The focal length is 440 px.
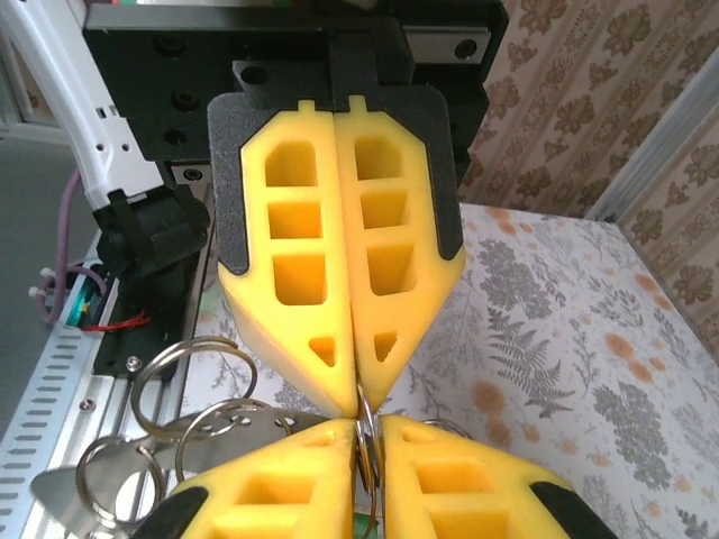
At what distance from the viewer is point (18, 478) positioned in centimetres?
33.8

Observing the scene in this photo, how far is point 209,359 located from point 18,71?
1.583ft

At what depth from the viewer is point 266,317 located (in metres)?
0.085

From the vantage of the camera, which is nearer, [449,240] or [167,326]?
[449,240]

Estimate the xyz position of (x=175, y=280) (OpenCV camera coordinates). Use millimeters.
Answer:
(-182, 11, 426)

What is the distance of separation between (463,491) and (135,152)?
1.240ft

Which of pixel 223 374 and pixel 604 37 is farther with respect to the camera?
pixel 604 37

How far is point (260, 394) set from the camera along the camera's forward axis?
0.428 meters

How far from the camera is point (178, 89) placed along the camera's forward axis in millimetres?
108

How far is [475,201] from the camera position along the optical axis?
2.757 feet

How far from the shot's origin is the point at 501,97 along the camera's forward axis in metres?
0.686

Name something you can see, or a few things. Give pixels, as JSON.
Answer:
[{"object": "flat metal blade", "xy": [170, 448]}]

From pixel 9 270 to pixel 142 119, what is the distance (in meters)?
0.468

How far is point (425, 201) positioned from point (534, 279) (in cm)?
60.7

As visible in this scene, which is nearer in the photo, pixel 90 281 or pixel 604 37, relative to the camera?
pixel 90 281

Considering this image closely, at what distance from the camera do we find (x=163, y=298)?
43.2 cm

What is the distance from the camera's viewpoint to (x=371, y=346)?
0.289 feet

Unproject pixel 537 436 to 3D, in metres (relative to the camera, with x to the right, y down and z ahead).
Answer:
(0.189, 0.181, 0.471)
